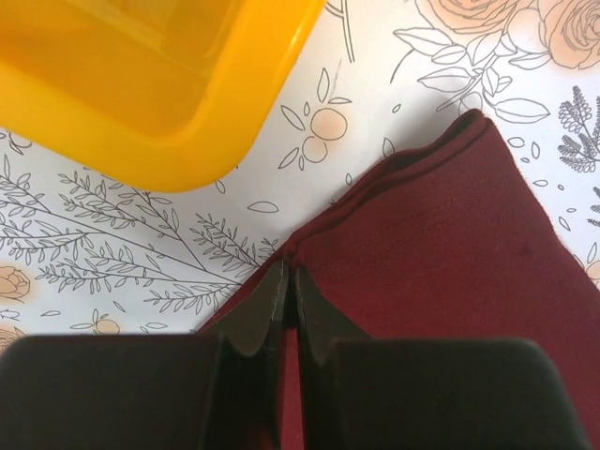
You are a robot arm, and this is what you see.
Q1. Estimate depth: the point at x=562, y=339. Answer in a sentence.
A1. The estimated depth of the point at x=562, y=339 from the camera is 17.2 cm.

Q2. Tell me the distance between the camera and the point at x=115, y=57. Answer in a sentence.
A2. The point at x=115, y=57 appears at a camera distance of 9.0 cm.

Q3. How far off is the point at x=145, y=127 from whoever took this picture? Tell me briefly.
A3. The scene depth at the point at x=145, y=127 is 6.8 cm.

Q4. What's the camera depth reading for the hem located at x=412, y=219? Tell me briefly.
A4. The hem located at x=412, y=219 sits 14.1 cm from the camera.

